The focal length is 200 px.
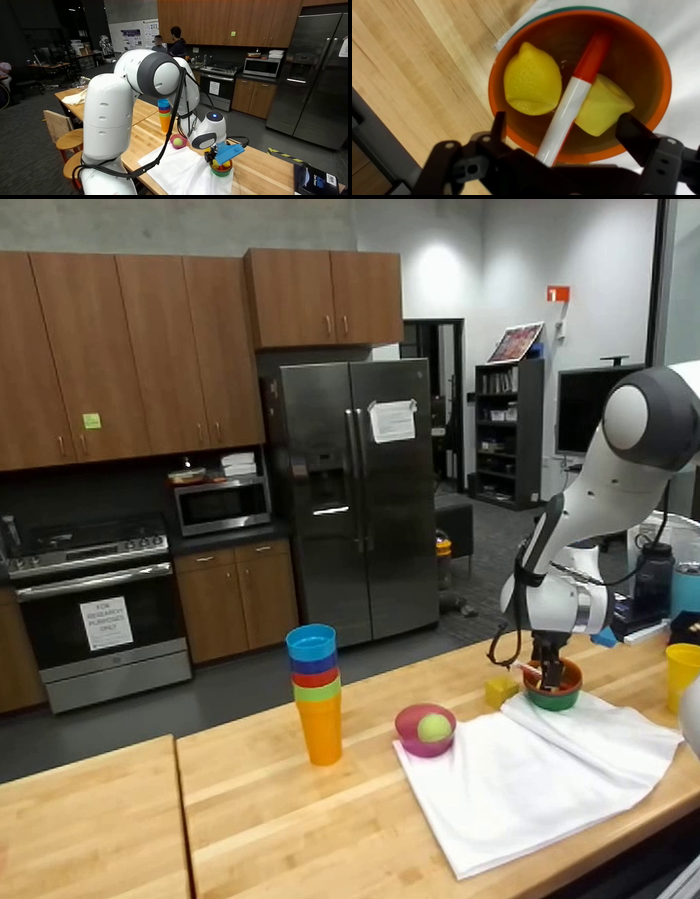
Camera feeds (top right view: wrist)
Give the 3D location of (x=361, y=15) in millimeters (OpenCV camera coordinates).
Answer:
(-187, -94, 227)

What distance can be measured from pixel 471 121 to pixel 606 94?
0.558ft

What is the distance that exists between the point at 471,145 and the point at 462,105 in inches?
5.65

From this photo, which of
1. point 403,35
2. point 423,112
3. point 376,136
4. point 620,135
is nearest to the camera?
point 620,135

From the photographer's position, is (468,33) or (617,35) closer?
(617,35)

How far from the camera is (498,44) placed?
202 mm

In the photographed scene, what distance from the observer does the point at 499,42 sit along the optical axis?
0.20 m

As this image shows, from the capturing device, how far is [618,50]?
16.9 cm

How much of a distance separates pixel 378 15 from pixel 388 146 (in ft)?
6.97

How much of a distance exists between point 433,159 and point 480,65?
14.0cm

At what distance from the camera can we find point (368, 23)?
0.752 feet

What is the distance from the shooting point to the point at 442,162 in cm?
9.1

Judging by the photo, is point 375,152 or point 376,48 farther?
point 375,152

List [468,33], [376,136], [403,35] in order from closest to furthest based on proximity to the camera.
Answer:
[468,33] < [403,35] < [376,136]

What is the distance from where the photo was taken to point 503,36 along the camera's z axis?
197mm

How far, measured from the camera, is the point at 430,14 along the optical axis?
0.677 feet

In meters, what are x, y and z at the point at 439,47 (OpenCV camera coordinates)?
(-0.097, -0.056, 0.221)

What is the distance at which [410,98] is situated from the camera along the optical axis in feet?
0.87

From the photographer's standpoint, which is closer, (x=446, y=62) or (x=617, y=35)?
(x=617, y=35)

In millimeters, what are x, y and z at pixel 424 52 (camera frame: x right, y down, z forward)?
(-116, -52, 228)

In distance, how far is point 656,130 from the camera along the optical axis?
190 mm

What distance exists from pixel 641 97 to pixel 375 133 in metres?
2.27
